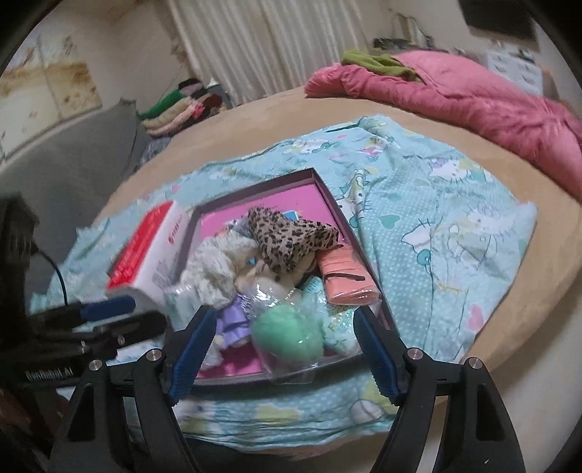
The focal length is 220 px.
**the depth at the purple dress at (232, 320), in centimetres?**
Looks like 18.7 centimetres.

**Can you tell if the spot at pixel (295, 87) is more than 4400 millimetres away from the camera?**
no

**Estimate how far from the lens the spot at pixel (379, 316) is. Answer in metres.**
I'd estimate 0.175 metres.

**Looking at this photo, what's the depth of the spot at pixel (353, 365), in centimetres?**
About 17.1 centimetres from the camera.

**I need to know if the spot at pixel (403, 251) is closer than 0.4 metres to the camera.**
yes

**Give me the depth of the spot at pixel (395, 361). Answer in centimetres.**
7.0 centimetres or so.

